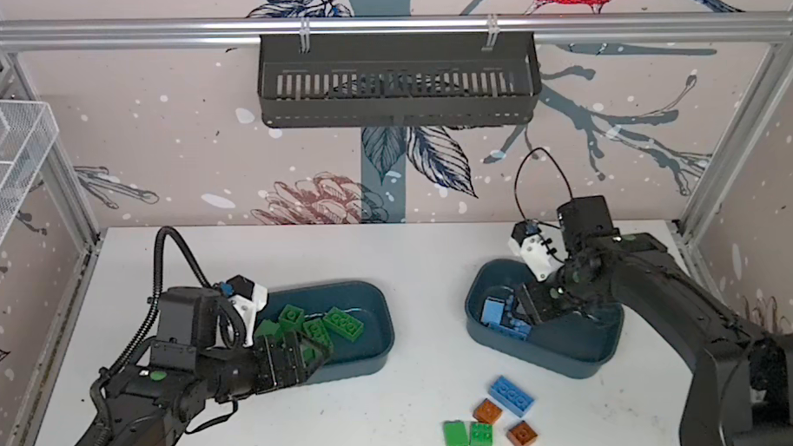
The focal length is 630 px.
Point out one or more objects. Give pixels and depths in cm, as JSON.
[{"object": "long green lego brick", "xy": [340, 319], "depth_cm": 108.6}, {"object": "black hanging wire basket", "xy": [305, 78], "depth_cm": 97.7}, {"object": "brown lego brick", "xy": [520, 435], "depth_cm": 94.6}]
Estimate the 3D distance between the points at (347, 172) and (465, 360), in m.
0.422
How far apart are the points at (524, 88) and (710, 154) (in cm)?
44.7
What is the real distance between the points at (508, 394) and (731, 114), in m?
0.634
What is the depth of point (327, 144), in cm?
115.8
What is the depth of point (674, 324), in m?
0.625
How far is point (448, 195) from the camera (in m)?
1.253
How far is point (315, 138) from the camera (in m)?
1.149
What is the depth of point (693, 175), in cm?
121.3
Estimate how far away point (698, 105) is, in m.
1.096
